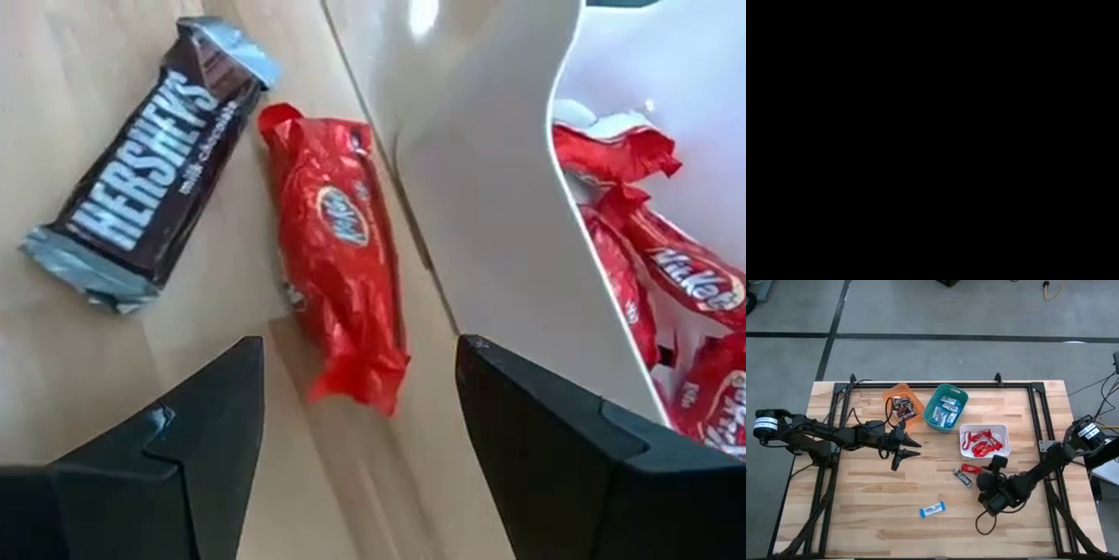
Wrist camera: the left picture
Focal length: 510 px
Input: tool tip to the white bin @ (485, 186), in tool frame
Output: right: 0.031 metres; up: 0.031 metres; forward: 0.037 metres
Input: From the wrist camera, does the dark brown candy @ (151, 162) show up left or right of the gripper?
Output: left
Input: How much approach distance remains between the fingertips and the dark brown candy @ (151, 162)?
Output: 0.028 metres
